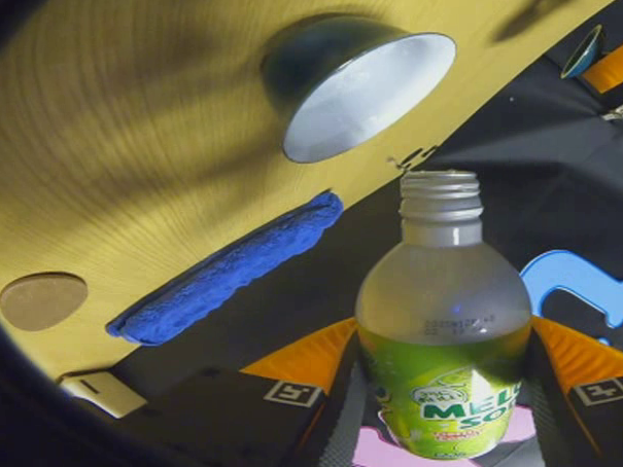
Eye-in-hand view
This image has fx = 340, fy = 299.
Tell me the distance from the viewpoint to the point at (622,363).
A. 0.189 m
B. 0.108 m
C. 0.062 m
C
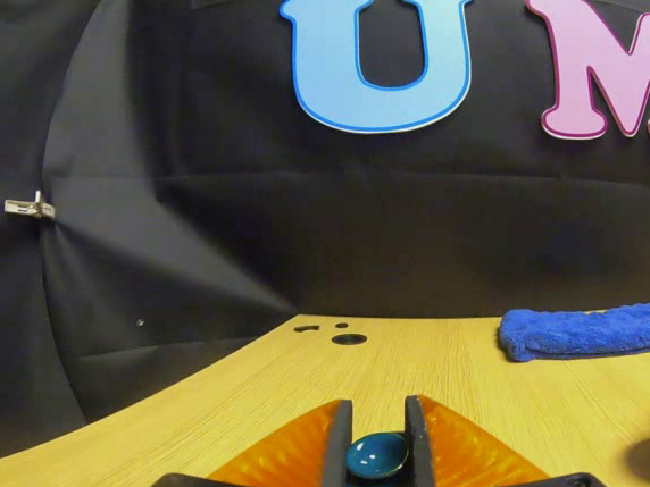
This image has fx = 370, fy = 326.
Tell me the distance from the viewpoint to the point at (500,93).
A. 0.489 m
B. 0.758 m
A
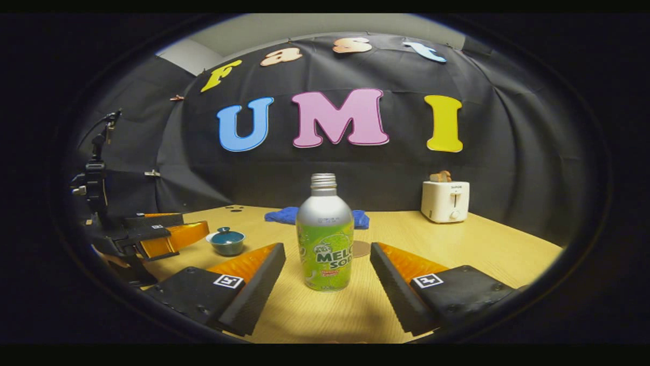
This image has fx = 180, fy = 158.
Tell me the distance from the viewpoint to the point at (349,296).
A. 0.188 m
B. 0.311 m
A
